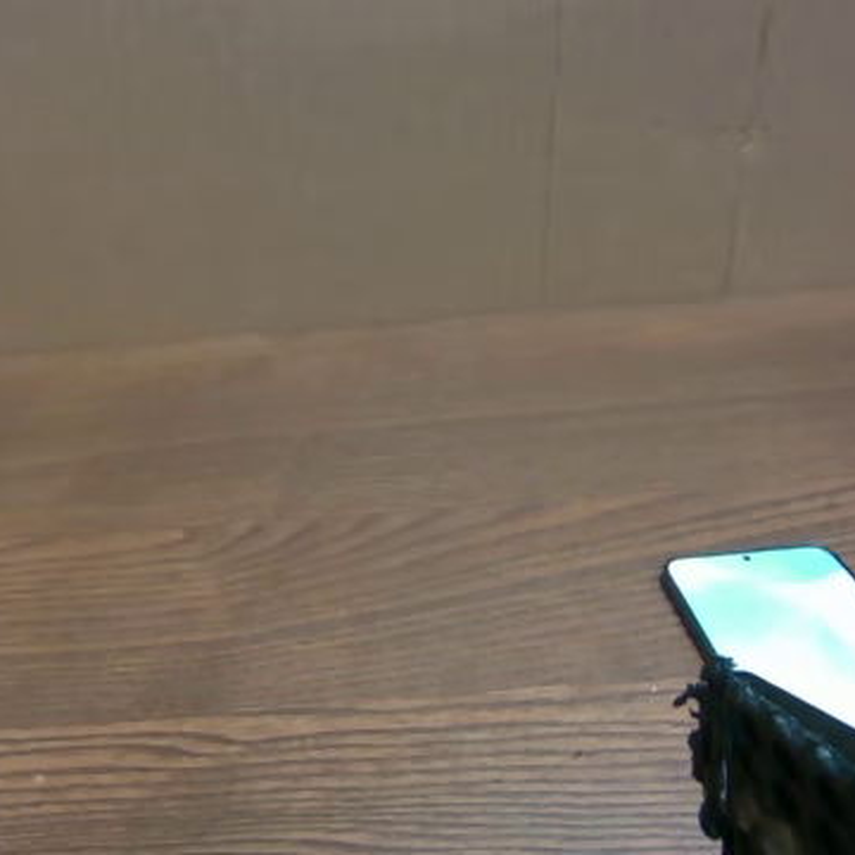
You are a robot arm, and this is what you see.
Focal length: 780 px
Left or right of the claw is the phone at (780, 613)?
Right

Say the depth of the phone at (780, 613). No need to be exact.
31 cm

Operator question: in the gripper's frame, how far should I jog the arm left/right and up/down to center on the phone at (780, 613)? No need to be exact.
Right 18 cm, then down 13 cm

